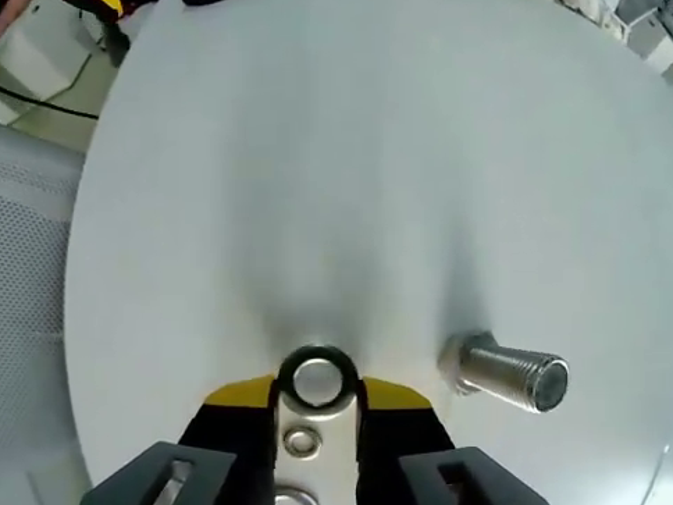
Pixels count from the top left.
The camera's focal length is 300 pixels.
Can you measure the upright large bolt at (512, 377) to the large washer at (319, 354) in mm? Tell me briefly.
About 80 millimetres, straight-line.
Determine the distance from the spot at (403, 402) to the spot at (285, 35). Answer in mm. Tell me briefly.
About 229 millimetres, straight-line.
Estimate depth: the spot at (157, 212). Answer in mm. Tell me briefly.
Its depth is about 141 millimetres.
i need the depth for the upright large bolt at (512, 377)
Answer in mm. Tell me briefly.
The upright large bolt at (512, 377) sits about 76 millimetres away.
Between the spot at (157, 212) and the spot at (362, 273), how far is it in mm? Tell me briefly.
About 115 millimetres, straight-line.
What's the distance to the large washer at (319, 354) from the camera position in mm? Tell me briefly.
That's 123 millimetres.
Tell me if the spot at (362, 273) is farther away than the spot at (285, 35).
nope
